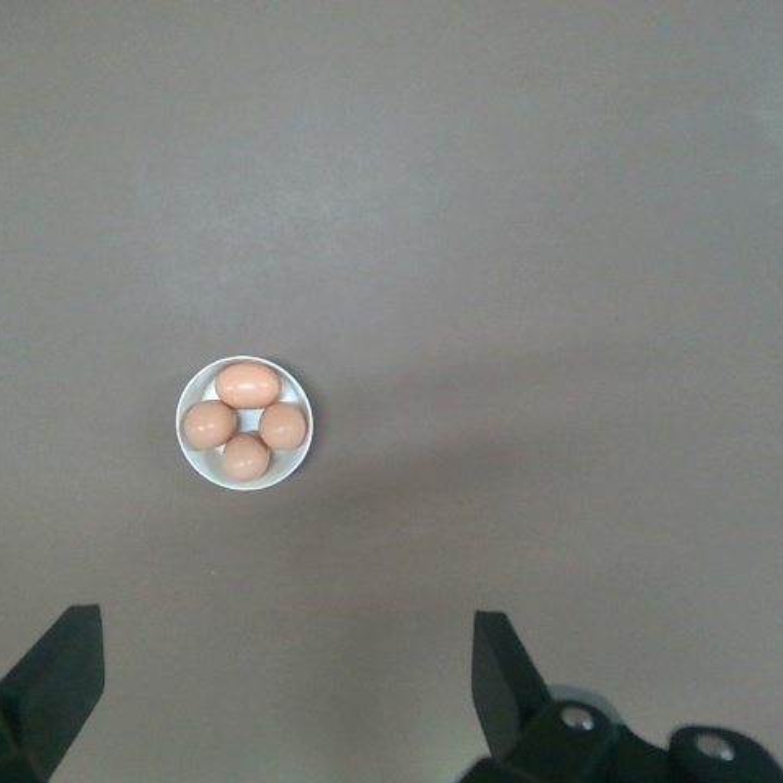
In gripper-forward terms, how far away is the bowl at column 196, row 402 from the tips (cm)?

41.2 centimeters in the pointing direction.

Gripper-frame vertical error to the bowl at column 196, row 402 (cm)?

Looks like 0.5 centimeters up.

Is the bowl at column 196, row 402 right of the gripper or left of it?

Going by the photo, left.

